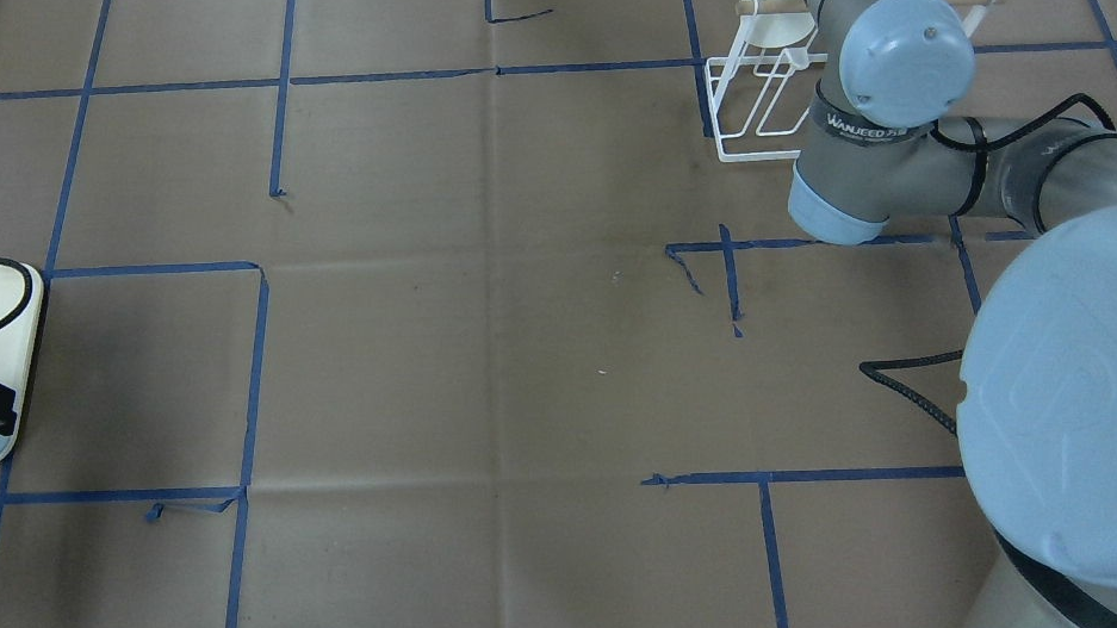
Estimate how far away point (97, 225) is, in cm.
93.0
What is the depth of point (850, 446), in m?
0.783
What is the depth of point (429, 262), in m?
0.887
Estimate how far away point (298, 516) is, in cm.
78.3
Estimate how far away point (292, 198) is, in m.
0.932
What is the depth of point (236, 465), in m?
0.805
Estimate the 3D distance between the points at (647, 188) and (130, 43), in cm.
65.8
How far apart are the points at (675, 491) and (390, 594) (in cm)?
27.7
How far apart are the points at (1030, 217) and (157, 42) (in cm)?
98.3
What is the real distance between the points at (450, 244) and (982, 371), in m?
0.624
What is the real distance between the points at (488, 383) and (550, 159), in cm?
26.9
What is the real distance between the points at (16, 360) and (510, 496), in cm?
52.8
